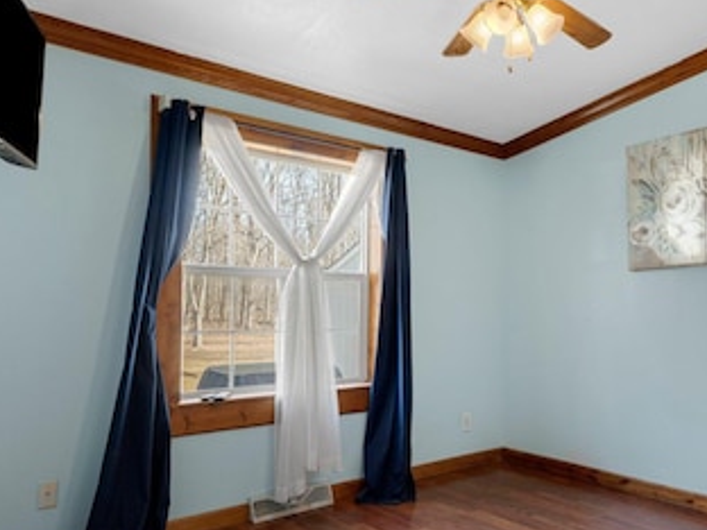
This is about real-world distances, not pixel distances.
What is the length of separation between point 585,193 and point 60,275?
2970mm

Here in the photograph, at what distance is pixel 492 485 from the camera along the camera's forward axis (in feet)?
11.5

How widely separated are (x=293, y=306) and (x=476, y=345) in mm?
1451

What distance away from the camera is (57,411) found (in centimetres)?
285

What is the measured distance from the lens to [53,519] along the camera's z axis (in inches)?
110

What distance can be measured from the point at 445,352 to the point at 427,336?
20 centimetres

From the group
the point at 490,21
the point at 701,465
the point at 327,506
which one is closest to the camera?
the point at 490,21

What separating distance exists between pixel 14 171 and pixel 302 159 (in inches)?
54.4

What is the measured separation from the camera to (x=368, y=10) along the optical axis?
2.76 m

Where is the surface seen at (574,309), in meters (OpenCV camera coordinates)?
(1.54, 0.31, 3.63)

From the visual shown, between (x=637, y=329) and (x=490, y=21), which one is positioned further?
(x=637, y=329)

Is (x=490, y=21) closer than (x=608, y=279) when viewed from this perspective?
Yes

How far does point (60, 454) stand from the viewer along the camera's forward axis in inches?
111

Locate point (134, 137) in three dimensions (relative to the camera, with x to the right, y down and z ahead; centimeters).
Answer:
(-98, -59, 314)

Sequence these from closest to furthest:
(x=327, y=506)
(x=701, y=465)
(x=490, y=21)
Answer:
(x=490, y=21)
(x=701, y=465)
(x=327, y=506)

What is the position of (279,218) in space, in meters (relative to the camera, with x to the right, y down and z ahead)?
(-0.36, -0.24, 3.43)

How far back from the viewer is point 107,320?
9.81ft

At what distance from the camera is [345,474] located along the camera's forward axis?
3.48 m

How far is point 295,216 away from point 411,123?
1030 mm

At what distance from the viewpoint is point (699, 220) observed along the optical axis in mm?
2784

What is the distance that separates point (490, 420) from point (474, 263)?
1193mm

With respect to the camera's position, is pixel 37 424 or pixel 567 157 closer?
pixel 37 424

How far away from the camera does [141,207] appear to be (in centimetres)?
311
